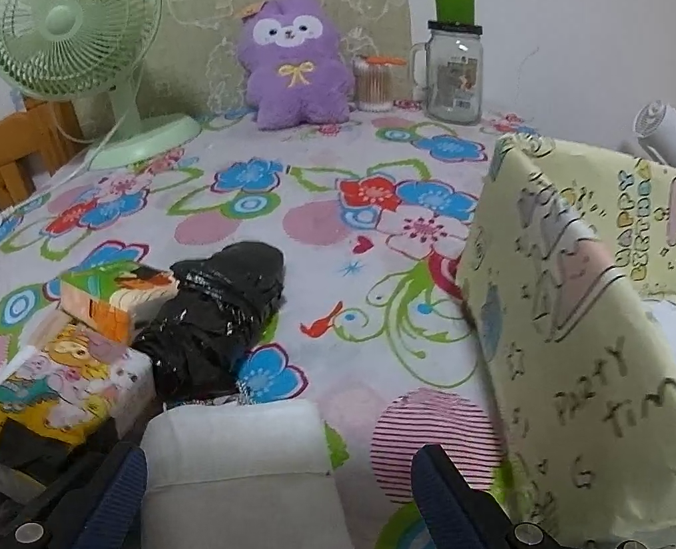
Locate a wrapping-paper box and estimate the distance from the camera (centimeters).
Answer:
[615, 337], 8.3 centimeters

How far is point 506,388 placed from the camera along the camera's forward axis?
15.0 cm

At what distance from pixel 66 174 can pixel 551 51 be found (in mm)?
795

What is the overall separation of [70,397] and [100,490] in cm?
6.4

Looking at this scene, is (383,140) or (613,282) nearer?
(613,282)

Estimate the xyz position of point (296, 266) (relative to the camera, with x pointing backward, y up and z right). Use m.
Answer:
(-0.260, 0.005, -0.026)

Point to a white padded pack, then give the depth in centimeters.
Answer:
[248, 525], 10.9 centimeters

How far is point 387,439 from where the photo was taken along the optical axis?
0.162 metres

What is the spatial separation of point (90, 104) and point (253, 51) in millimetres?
318

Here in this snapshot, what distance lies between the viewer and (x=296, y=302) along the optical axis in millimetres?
232

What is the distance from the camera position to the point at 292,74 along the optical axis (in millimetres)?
475

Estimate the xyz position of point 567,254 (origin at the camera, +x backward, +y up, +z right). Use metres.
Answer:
(-0.108, 0.008, 0.068)

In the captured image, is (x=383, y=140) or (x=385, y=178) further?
(x=383, y=140)

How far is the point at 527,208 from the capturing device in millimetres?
135

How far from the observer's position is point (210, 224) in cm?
31.0

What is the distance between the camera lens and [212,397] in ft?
0.581

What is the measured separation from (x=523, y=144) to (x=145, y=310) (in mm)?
193

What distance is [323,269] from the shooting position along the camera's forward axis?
0.839 ft

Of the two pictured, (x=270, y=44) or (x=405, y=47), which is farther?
(x=405, y=47)
